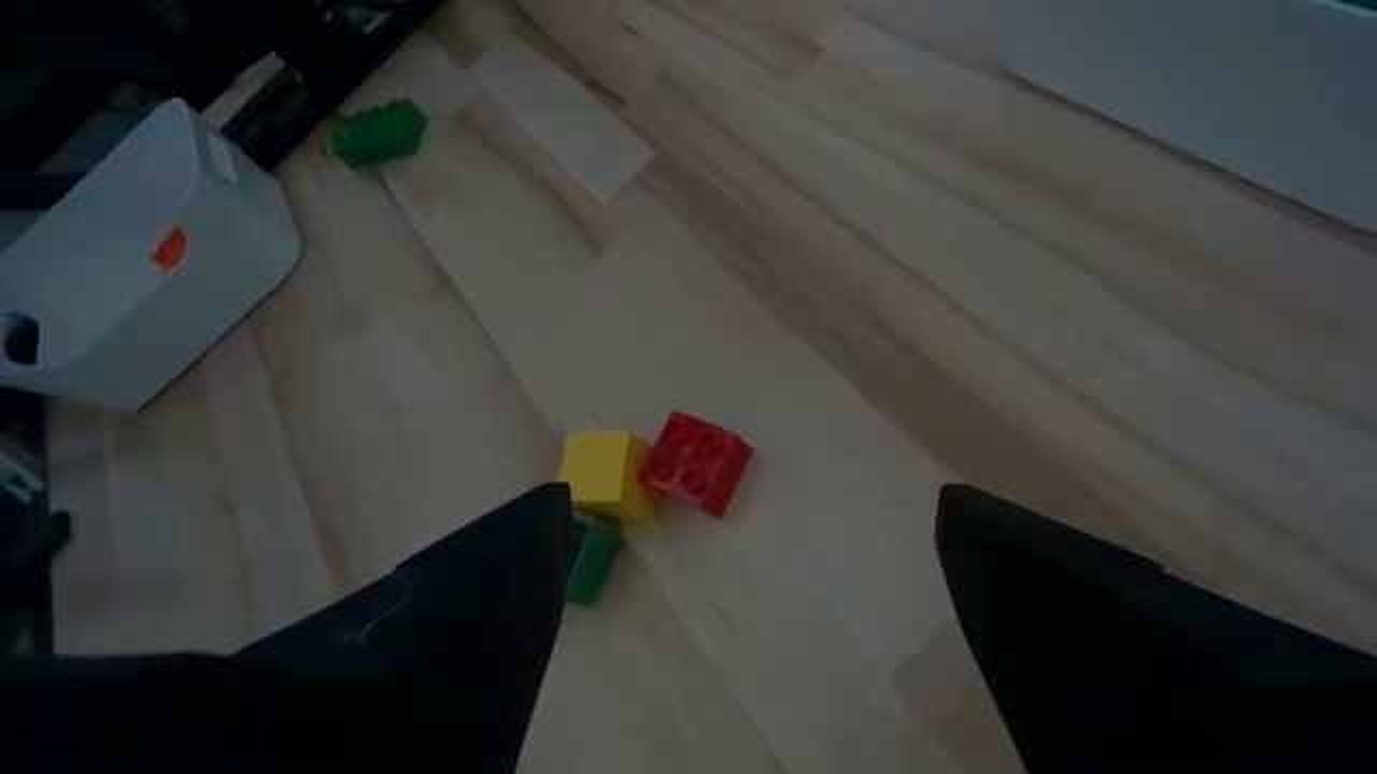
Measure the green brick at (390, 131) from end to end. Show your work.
Real size ≈ 7.2 cm
Endpoints: (334, 150), (428, 119)
Size in the image = √((428 − 334)² + (150 − 119)²) = 99 px
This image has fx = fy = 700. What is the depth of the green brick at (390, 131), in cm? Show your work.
Distance from the camera = focal length × real size ÷ size in the image = 700 × 7.2 ÷ 99 = 50.9 cm
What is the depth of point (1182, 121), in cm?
24.8
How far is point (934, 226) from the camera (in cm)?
29.3
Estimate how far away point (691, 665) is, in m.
0.261
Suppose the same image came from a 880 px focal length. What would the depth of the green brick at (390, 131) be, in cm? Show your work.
Distance from the camera = focal length × real size ÷ size in the image = 880 × 7.2 ÷ 99 = 64.0 cm
